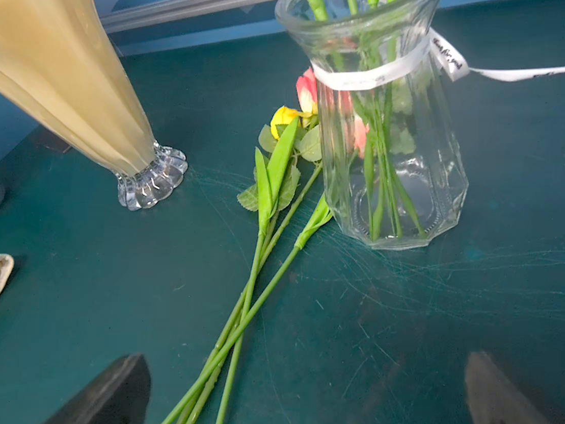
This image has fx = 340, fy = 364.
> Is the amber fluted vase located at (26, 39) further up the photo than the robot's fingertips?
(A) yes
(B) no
(A)
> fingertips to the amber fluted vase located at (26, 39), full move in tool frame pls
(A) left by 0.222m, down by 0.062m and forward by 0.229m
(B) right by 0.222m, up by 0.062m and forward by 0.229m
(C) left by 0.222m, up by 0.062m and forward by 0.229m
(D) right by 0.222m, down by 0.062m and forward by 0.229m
(C)
